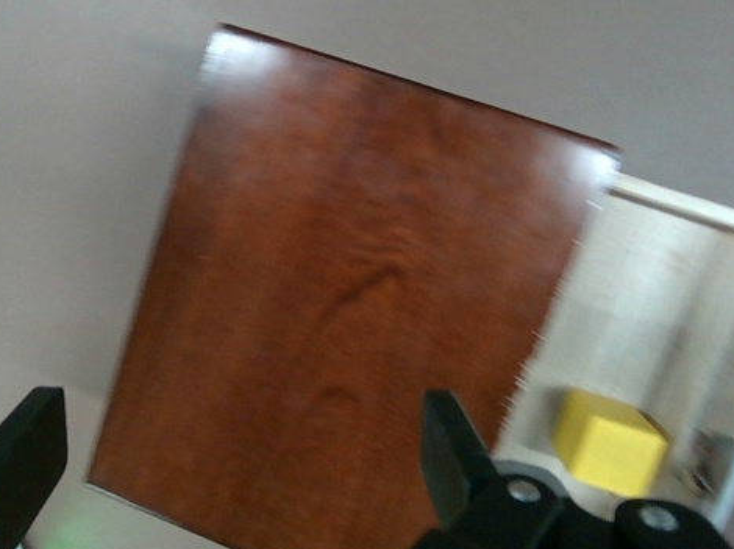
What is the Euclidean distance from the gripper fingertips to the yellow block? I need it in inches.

It measures 14.4 in.

